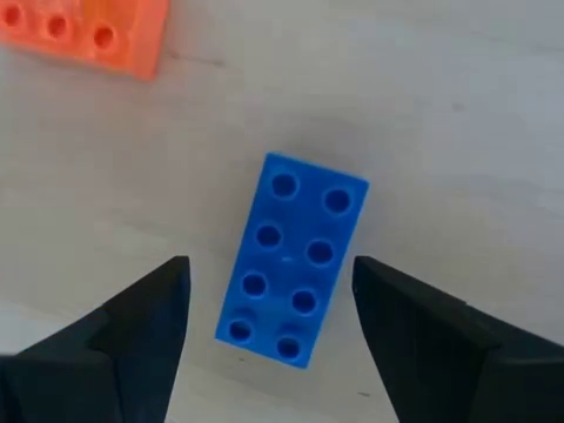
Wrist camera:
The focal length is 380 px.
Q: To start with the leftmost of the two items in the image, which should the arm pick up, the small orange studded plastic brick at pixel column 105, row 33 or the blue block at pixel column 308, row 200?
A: the small orange studded plastic brick
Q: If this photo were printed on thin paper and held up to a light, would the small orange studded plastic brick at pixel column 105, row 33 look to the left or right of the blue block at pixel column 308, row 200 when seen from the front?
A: left
